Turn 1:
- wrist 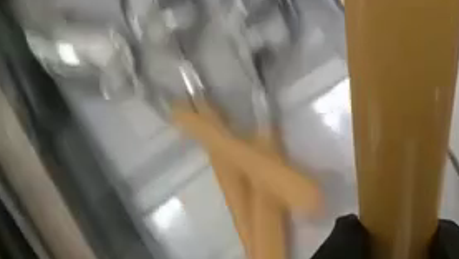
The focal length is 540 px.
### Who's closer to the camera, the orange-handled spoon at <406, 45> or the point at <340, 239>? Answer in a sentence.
Between the orange-handled spoon at <406, 45> and the point at <340, 239>, the one more in the foreground is the orange-handled spoon at <406, 45>.

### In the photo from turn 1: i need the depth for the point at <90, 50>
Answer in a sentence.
The camera's distance to the point at <90, 50> comes out to 331 mm.

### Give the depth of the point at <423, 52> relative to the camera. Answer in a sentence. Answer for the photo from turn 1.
Along the camera's viewing axis, the point at <423, 52> is 69 mm out.

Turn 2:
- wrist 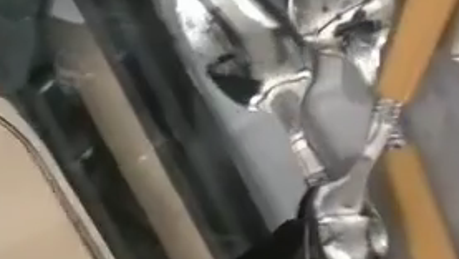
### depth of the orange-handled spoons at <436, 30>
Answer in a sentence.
The camera is separated from the orange-handled spoons at <436, 30> by 153 mm.

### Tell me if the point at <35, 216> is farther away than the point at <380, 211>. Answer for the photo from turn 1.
Yes

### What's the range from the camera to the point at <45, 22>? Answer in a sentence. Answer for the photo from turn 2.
Judging by eye, the point at <45, 22> is 210 mm from the camera.

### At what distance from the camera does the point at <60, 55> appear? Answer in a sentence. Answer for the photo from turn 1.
The image puts the point at <60, 55> at a depth of 335 mm.

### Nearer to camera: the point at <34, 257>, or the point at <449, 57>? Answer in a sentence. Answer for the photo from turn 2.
Comparing how far the point at <34, 257> and the point at <449, 57> are from the camera, the nearer is the point at <449, 57>.

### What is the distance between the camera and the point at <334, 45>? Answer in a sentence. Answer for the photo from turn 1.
The camera sees the point at <334, 45> at a depth of 301 mm.

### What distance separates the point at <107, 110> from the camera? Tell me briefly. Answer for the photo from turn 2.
The depth of the point at <107, 110> is 212 mm.

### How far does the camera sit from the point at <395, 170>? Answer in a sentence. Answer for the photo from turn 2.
The camera sees the point at <395, 170> at a depth of 182 mm.

